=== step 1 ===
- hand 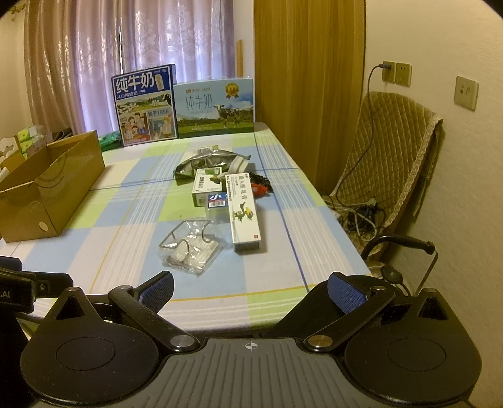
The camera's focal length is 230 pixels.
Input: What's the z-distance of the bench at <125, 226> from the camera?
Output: 400 millimeters
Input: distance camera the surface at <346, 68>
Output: 836 millimeters
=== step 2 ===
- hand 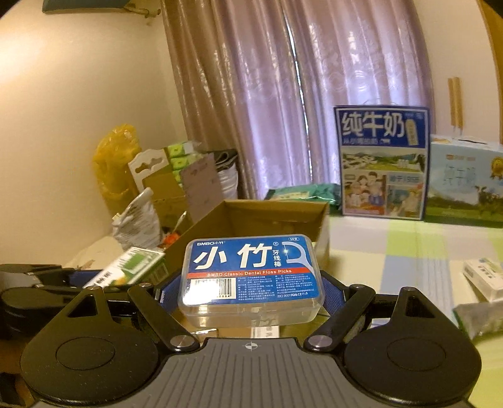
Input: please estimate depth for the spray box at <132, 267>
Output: 207 millimeters
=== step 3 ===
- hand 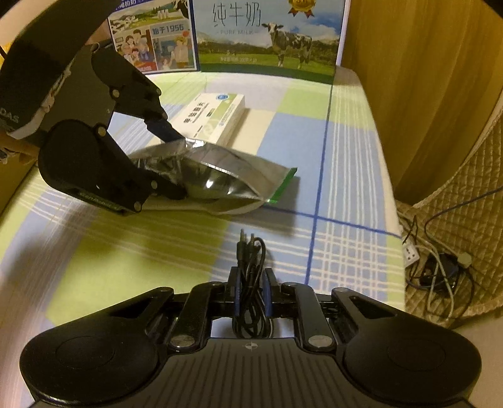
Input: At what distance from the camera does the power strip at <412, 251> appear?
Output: 506 millimeters
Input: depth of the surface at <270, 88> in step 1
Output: 864 millimeters
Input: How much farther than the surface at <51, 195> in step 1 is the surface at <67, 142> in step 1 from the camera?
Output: 194 millimeters
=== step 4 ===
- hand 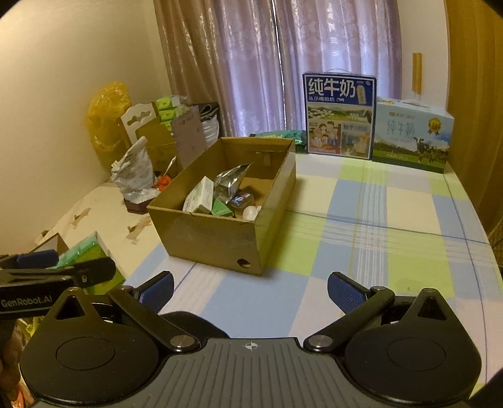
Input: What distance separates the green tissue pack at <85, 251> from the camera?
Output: 579 millimeters
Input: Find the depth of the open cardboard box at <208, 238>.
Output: 393 millimeters
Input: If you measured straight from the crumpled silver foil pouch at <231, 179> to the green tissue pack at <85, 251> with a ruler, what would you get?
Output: 497 millimeters
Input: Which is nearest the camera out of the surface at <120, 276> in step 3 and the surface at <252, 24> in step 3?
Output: the surface at <120, 276> in step 3
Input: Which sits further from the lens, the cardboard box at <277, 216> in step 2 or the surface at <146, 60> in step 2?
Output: the surface at <146, 60> in step 2
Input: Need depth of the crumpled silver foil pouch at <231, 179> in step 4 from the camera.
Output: 542 millimeters
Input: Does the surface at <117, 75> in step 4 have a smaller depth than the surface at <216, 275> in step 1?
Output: no
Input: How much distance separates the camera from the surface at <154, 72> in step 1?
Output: 642 millimeters
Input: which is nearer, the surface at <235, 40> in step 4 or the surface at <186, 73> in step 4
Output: the surface at <235, 40> in step 4
